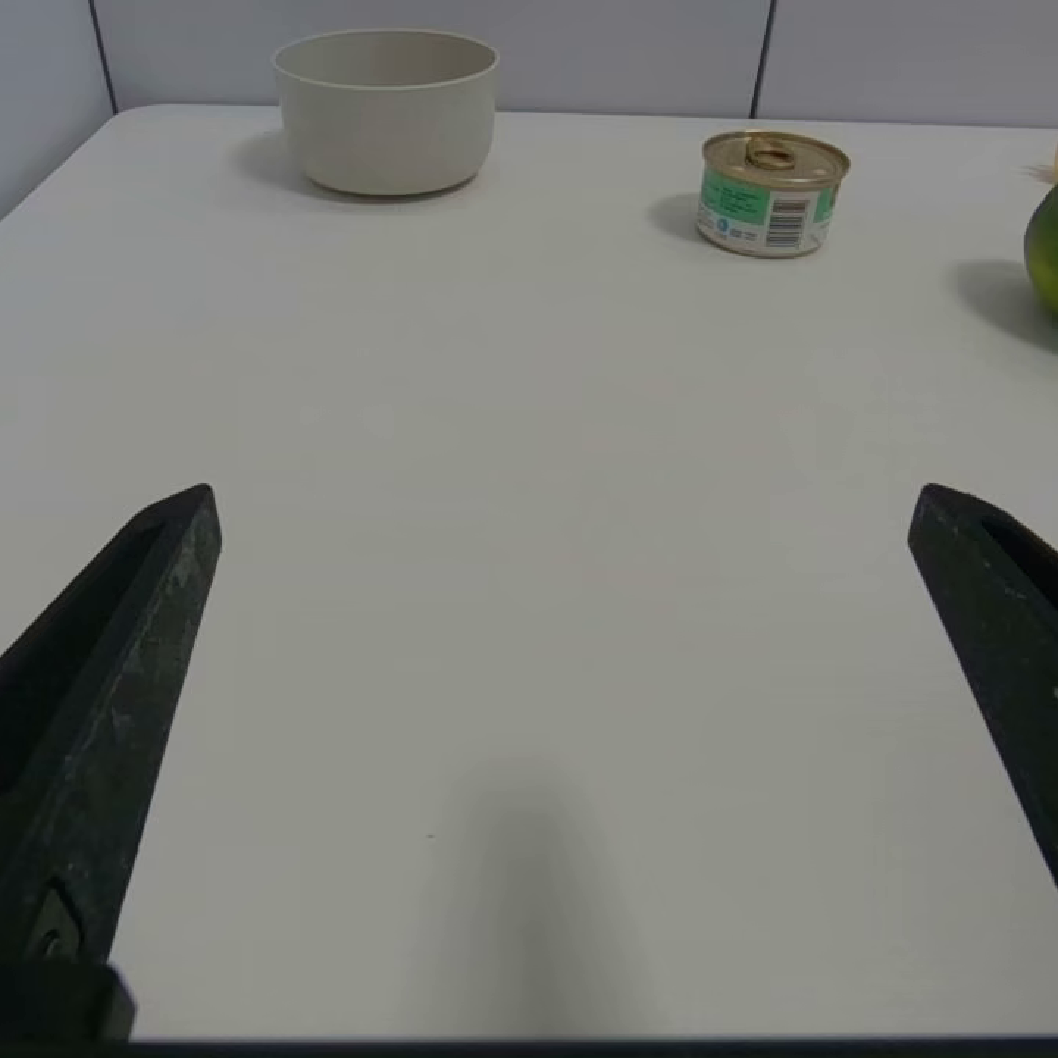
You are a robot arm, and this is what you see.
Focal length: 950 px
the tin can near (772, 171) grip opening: 5.8 centimeters
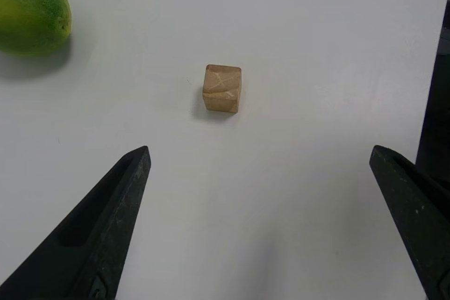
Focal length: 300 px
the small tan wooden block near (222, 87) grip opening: 2.6 centimeters
